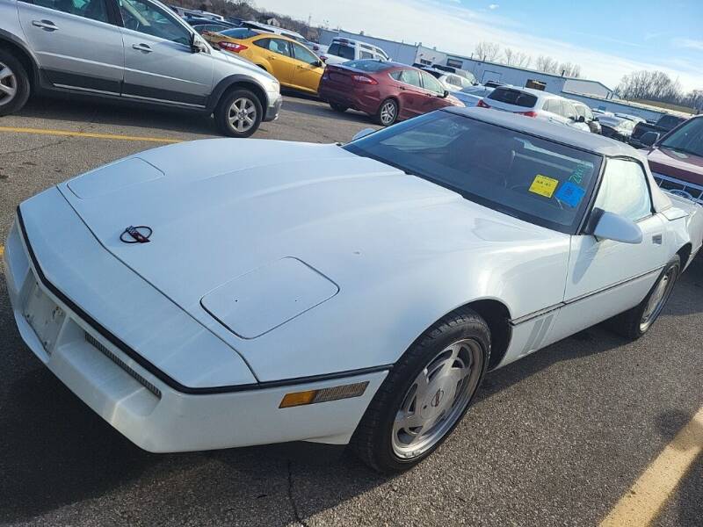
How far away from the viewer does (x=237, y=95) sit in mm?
7379

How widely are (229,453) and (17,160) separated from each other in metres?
3.96

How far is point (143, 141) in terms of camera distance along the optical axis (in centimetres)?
638

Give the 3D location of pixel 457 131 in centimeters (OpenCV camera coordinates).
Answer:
(67, -84, 357)

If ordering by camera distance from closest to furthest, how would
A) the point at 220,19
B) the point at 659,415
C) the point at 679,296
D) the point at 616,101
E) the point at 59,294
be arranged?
the point at 59,294
the point at 659,415
the point at 679,296
the point at 220,19
the point at 616,101

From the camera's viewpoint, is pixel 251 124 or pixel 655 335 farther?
pixel 251 124

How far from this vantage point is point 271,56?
12438 millimetres

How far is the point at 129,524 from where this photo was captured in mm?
1810

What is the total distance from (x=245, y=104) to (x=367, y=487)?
6.29m

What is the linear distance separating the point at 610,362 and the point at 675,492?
1.25 metres

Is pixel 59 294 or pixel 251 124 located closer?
pixel 59 294

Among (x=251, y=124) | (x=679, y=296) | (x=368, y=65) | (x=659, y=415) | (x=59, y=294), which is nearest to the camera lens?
(x=59, y=294)

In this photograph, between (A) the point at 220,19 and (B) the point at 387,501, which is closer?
(B) the point at 387,501

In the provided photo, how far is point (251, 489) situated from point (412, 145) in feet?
7.40

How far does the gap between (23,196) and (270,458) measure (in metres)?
3.08

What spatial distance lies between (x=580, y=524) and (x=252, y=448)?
1387mm

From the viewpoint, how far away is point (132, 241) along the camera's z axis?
6.79 ft

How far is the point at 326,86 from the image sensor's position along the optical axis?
1245 cm

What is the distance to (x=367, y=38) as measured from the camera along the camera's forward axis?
228 ft

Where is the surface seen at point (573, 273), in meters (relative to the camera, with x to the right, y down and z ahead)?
(1.12, 0.05, 2.82)

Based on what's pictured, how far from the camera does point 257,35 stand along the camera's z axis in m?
12.2

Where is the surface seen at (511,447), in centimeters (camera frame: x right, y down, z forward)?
(77, 88, 269)

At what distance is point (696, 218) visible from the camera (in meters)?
4.36
